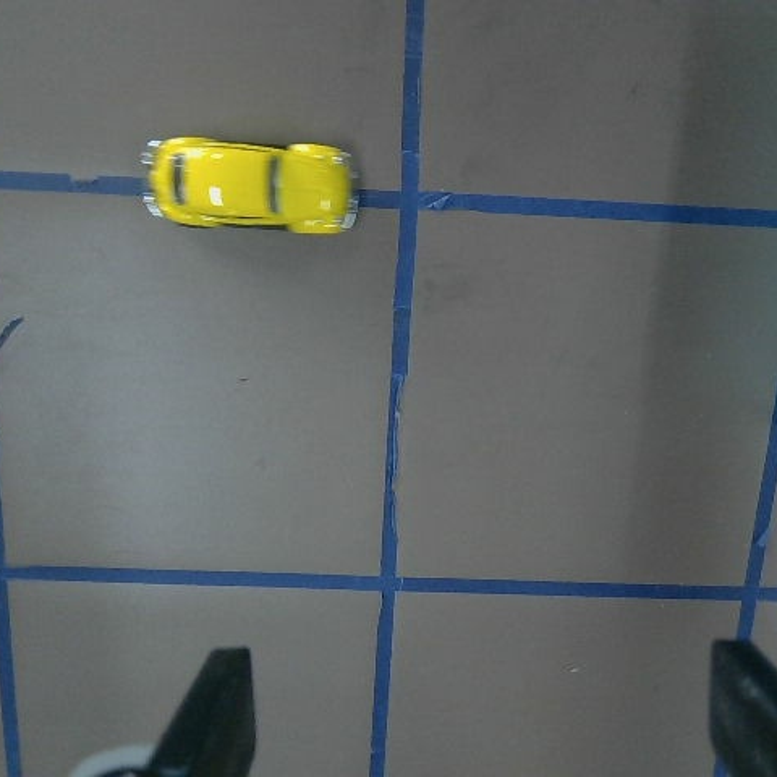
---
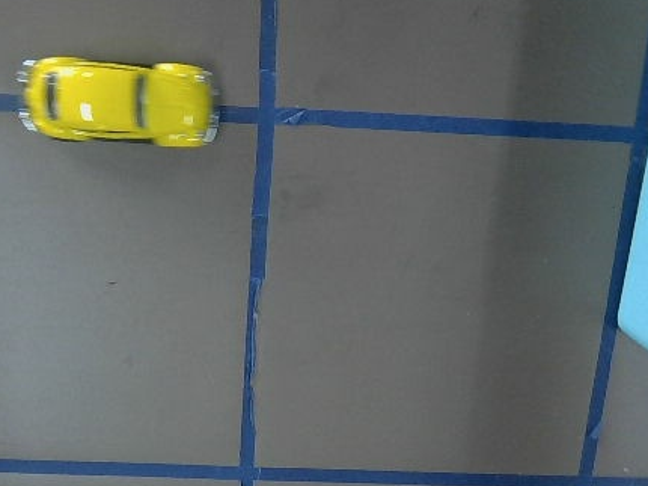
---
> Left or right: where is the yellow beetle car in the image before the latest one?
left
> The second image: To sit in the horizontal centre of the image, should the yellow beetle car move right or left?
right
